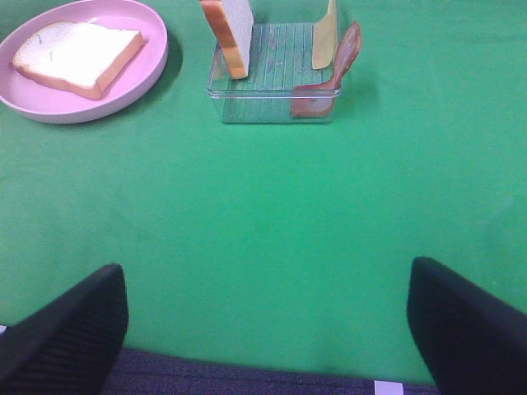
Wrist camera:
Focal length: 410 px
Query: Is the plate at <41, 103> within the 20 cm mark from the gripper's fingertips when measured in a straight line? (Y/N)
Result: N.
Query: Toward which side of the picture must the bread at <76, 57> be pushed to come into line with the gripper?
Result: Right.
